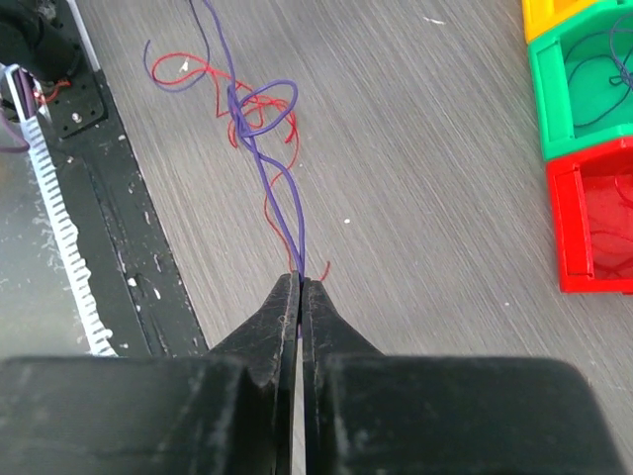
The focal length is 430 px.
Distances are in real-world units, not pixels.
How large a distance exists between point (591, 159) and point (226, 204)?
0.35 meters

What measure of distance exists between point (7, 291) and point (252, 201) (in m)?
0.32

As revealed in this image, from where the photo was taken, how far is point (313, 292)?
4.97 inches

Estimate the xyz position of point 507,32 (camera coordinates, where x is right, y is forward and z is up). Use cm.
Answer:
(20.2, 45.2, 21.7)

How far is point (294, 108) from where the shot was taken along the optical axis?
1.576ft

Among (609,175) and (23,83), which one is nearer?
(609,175)

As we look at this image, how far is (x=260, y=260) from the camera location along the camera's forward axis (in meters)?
0.46

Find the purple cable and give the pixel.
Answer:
[268, 178]

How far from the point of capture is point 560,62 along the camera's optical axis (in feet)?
1.28

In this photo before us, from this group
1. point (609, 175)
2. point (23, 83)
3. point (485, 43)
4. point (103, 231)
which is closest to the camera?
point (609, 175)

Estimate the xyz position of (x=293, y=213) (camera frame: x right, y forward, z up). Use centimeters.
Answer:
(-2.5, 46.0, 2.6)

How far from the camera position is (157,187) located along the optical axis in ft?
1.62

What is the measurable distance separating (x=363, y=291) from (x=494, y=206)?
0.15 metres

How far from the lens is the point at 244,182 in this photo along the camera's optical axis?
47.6cm

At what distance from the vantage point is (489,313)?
1.341 ft

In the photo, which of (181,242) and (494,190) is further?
(181,242)

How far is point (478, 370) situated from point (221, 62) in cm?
53.6

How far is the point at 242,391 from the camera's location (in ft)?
0.14
